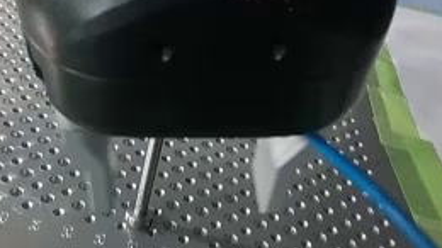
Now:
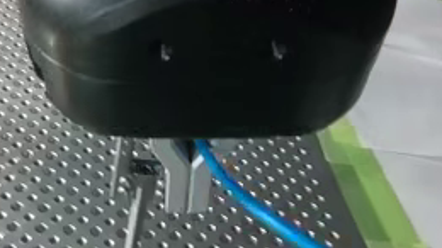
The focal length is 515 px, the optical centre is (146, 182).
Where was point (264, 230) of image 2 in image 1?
[301, 187]
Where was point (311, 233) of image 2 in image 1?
[353, 198]
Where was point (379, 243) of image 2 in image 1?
[428, 220]
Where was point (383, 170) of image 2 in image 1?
[441, 160]
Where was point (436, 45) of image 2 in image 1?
out of view
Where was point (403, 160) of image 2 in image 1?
out of view
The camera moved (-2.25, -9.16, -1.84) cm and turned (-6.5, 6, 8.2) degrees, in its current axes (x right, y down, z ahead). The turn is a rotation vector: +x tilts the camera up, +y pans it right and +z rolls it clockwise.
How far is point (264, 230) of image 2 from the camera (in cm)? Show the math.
Match in image 1: (301, 187)
Lens distortion: small
Corrected for the turn = (301, 187) rotated by (6.5, -6, -8.2) degrees = (240, 111)
Disparity in y = 111 - 230 = -119 px
Pixels from centre = 111 - 182 = -71 px
Depth = (focal length · move down - pixels from centre · move ahead) / disparity = (515 · (-9.16) - (-71) · (-1.84)) / (-119) = (-4717.4 - 130.64) / (-119) = -4848.04 / (-119) = 40.7 cm
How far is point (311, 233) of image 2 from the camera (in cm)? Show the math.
Match in image 1: (353, 198)
Lens distortion: small
Corrected for the turn = (353, 198) rotated by (6.5, -6, -8.2) degrees = (290, 115)
Disparity in y = 115 - 233 = -118 px
Pixels from centre = 115 - 182 = -67 px
Depth = (focal length · move down - pixels from centre · move ahead) / disparity = (515 · (-9.16) - (-67) · (-1.84)) / (-118) = (-4717.4 - 123.28) / (-118) = -4840.68 / (-118) = 41.0 cm
